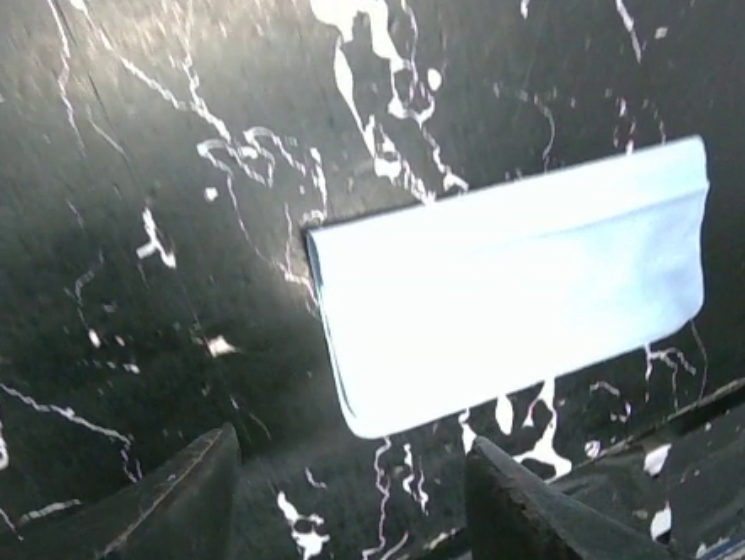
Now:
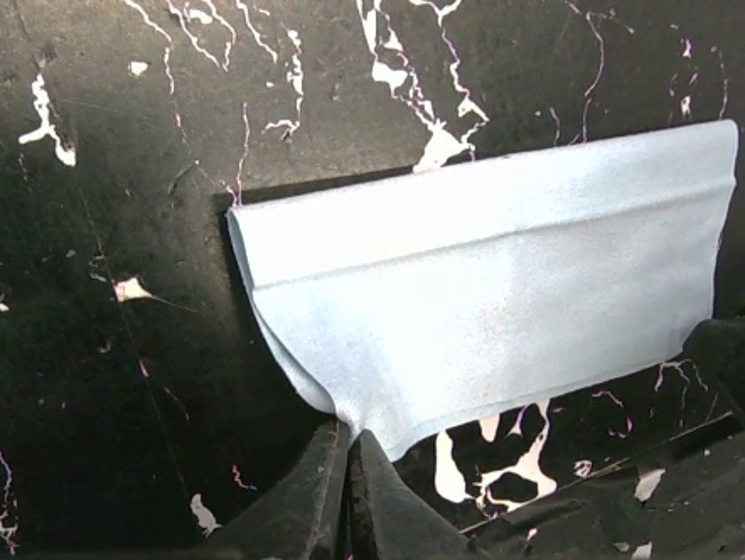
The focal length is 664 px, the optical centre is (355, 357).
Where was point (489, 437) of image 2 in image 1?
[506, 431]
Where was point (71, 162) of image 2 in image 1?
[172, 264]
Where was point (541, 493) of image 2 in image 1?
[559, 473]
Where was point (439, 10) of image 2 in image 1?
[419, 118]
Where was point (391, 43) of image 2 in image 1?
[386, 145]
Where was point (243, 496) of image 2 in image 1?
[316, 493]
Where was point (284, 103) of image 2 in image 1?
[314, 201]
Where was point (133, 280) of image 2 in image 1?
[221, 339]
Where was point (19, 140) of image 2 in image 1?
[137, 254]
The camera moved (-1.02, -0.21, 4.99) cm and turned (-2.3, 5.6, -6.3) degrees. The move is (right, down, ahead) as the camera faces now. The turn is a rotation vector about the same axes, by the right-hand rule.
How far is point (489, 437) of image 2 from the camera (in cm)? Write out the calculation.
Same point in image 1: (506, 431)
Lens distortion: small
Without the rotation = (506, 431) rotated by (2.3, -5.6, 6.3) degrees = (431, 415)
Disparity in x = 431 - 489 = -58 px
Pixels from centre = 431 - 355 = 76 px
Depth = (focal length * move right - pixels from centre * move ahead) / disparity = (664 * (-1.02) - 76 * 4.99) / (-58) = (-677.28 - 379.24) / (-58) = -1056.52 / (-58) = 18.2 cm
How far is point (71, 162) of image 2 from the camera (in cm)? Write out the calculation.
Same point in image 1: (172, 264)
Lens distortion: small
Without the rotation = (172, 264) rotated by (2.3, -5.6, 6.3) degrees = (112, 209)
Disparity in y = 209 - 162 = 47 px
Pixels from centre = 209 - 357 = -148 px
Depth = (focal length * move down - pixels from centre * move ahead) / disparity = (664 * (-0.21) - (-148) * 4.99) / 47 = (-139.44 - (-738.52)) / 47 = 599.08 / 47 = 12.7 cm
